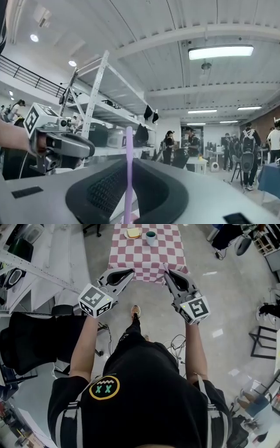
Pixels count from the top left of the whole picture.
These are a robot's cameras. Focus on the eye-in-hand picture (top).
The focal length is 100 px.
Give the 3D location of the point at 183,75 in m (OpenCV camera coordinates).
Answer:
(1.179, -0.991, 2.447)

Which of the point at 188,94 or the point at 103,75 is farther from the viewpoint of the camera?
the point at 188,94

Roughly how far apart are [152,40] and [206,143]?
616.1 cm

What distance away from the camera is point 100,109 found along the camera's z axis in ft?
3.162

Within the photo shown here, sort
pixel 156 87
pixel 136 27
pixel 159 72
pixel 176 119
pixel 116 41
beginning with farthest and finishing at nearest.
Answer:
pixel 176 119 → pixel 156 87 → pixel 159 72 → pixel 116 41 → pixel 136 27

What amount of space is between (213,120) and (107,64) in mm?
6395

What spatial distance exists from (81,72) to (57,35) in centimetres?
166.1

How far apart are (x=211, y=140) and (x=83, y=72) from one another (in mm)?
6815

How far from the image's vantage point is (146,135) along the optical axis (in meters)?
1.640

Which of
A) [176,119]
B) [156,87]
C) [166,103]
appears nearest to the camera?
[156,87]

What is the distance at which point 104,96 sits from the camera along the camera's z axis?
166.3 centimetres

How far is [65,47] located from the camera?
5.855 ft

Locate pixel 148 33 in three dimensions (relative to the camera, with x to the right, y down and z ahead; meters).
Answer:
(0.164, -1.400, 1.454)

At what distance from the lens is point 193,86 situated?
2.838 m

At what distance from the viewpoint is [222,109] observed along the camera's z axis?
3.957 m

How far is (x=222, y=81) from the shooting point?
2356 millimetres

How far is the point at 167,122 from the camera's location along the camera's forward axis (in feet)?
18.003

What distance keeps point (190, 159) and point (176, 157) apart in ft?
3.988

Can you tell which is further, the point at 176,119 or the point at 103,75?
the point at 176,119

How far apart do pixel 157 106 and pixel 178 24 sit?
378.8cm

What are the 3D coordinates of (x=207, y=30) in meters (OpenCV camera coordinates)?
(1.049, -1.214, 1.043)

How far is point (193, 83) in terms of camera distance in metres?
2.690

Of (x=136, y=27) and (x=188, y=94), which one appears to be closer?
(x=136, y=27)
